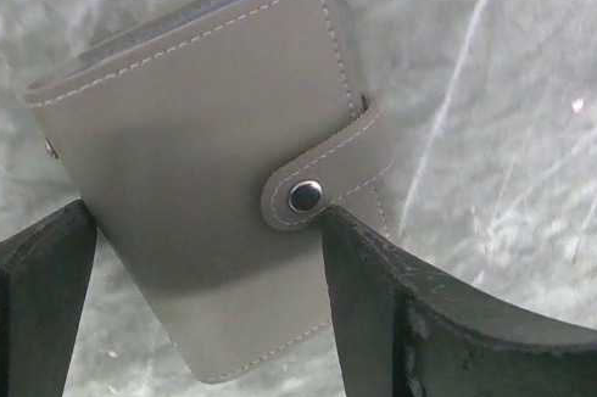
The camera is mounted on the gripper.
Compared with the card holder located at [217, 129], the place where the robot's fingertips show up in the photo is lower.
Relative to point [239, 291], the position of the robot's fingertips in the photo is higher.
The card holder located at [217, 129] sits 0.14 m from the camera.
